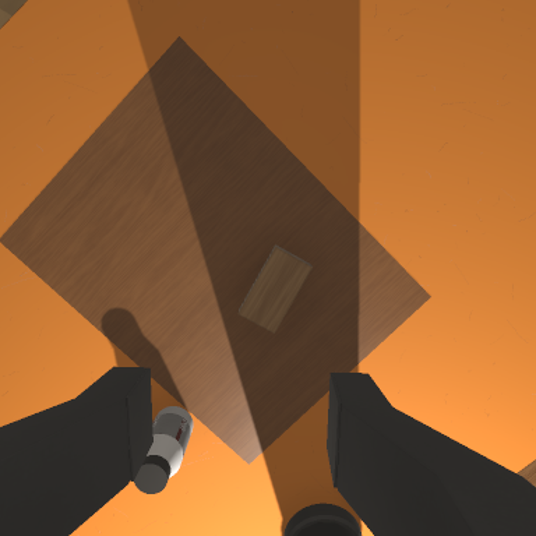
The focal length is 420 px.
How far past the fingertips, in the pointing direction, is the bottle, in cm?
23.9

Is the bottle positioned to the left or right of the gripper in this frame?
left

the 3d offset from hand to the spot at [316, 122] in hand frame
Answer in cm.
4.5 right, 12.2 up, 32.0 forward

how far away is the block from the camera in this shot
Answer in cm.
40.8

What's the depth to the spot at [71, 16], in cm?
38.8

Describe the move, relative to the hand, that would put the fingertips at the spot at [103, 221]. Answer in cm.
16.7 left, 2.6 up, 31.2 forward

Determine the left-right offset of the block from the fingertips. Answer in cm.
0.6 right

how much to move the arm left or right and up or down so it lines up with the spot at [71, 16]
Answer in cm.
18.5 left, 21.7 up

